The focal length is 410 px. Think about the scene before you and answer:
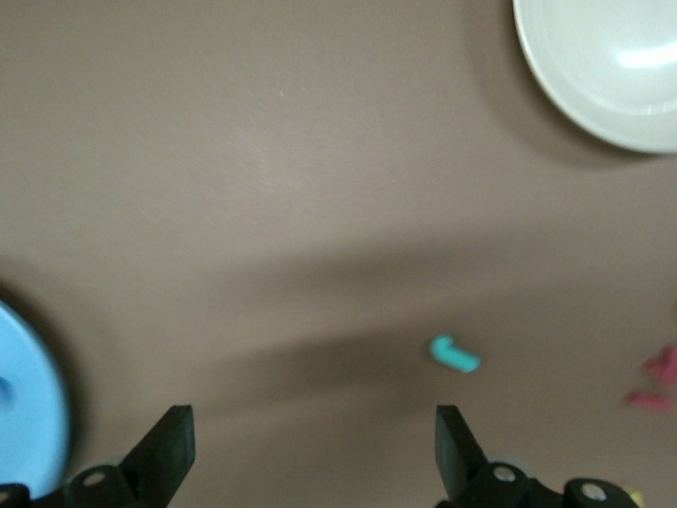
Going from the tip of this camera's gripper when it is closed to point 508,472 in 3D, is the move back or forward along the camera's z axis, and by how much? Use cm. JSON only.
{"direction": "back", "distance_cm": 6.2}

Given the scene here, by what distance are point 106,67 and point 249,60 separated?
0.090m

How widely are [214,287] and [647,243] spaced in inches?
11.85

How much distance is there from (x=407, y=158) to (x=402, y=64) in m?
0.060

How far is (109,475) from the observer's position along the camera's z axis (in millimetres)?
104

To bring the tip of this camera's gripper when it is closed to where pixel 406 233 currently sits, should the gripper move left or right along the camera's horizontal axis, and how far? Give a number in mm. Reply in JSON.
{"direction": "right", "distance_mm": 54}

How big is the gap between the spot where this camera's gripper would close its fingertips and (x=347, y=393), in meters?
0.127

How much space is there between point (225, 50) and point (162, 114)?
58 millimetres

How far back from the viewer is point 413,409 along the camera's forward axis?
0.949 ft

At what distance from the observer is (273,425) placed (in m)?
0.286

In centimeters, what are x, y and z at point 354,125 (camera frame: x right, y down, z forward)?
(0.9, -8.7, 26.7)

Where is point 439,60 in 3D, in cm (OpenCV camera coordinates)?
(6.3, -12.9, 26.5)

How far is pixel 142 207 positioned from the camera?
0.267m

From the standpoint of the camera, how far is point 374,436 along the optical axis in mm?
290

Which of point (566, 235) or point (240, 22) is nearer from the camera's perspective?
point (240, 22)

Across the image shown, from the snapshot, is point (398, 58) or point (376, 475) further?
point (376, 475)

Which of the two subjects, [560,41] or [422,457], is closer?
[560,41]

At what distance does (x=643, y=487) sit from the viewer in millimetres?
303

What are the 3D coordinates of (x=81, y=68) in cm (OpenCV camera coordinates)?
(-16.4, -12.0, 25.7)

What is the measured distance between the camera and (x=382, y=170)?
271mm

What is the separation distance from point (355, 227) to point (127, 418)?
0.205 m

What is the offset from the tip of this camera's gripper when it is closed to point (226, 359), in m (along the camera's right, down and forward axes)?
(-0.068, 0.007, 0.116)

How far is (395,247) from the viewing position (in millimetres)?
277

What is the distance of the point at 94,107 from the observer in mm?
259

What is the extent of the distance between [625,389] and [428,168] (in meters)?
0.215
